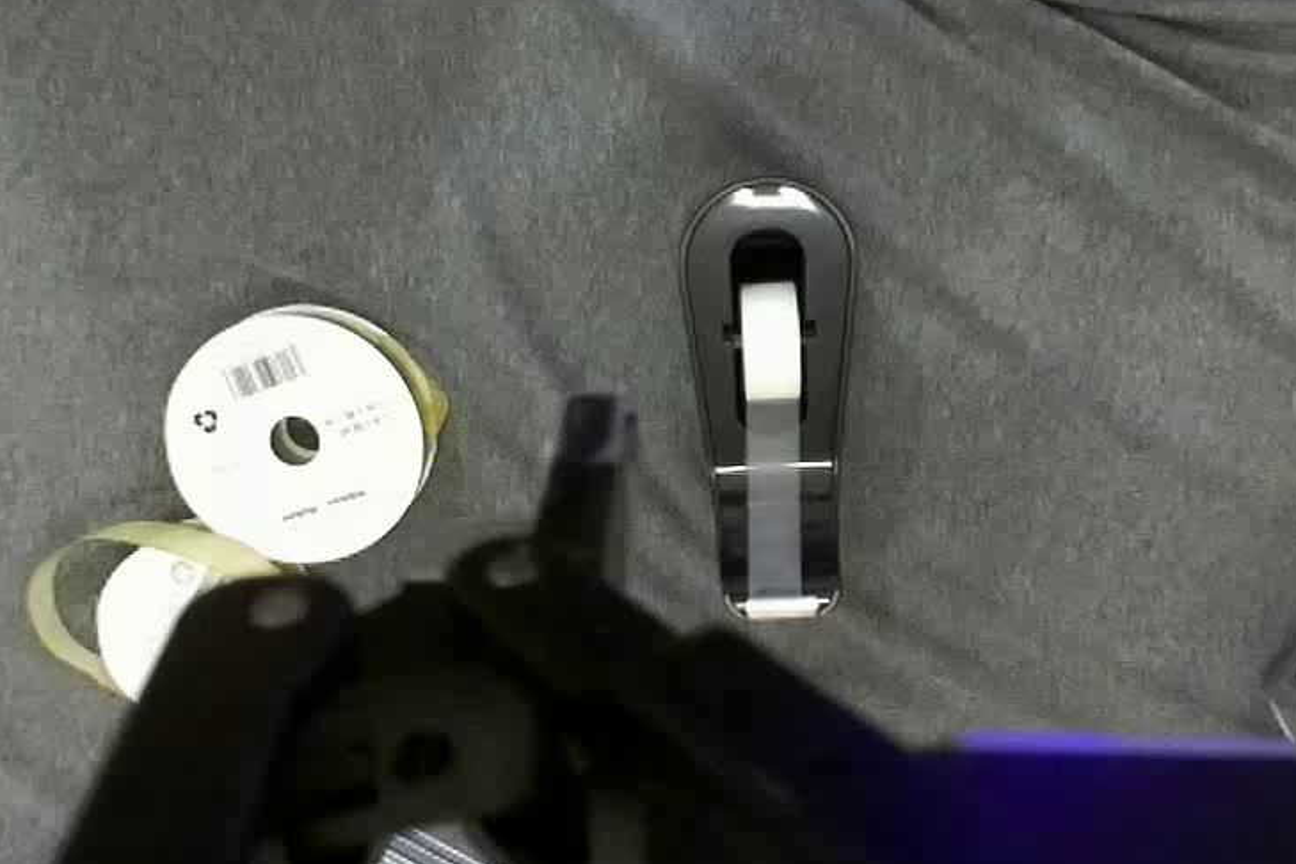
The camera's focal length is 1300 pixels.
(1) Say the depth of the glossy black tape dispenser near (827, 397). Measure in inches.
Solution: 18.6 in.
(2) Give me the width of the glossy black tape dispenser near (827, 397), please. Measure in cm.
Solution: 5.4 cm.
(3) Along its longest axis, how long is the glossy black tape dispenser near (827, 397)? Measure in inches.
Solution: 6.2 in.
